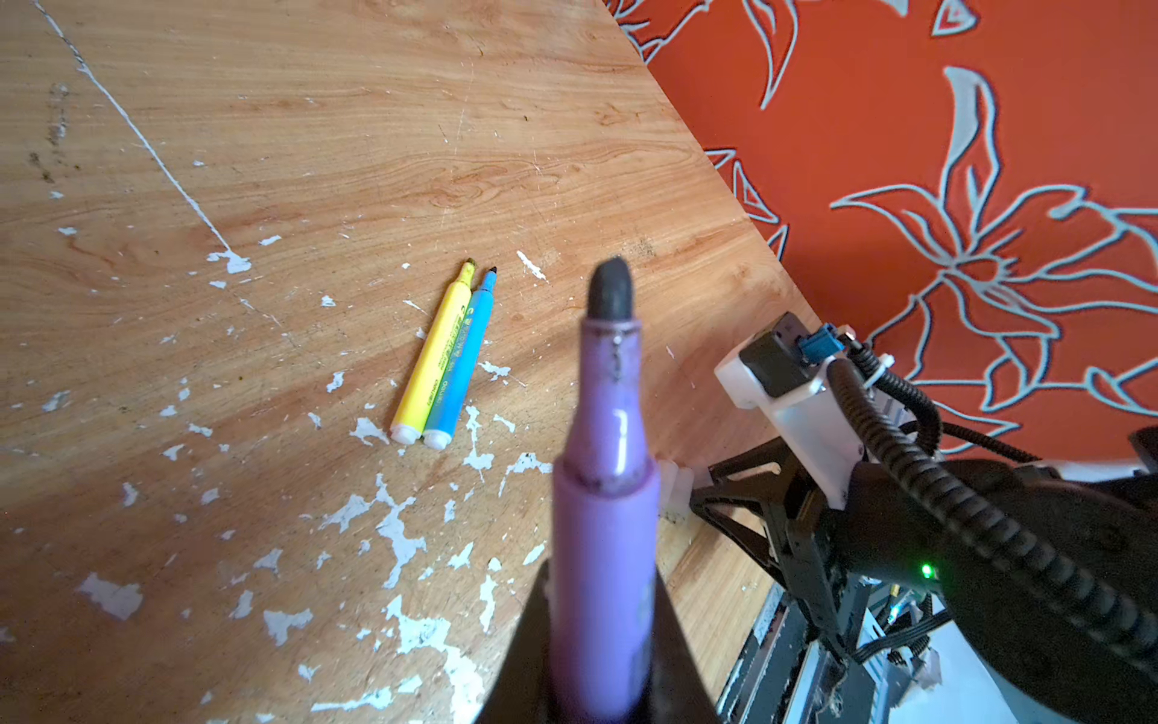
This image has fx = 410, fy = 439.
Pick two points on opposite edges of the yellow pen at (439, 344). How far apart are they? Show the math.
True size ~ 12.2 cm
Edge pixels: (400, 443), (473, 260)
Apparent size = sqrt((473 - 400)**2 + (443 - 260)**2) = 197 px
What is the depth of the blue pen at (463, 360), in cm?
26.2
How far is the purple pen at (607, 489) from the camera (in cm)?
5.4
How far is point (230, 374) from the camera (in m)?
0.190
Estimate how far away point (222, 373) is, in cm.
18.9
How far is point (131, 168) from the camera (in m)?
0.203
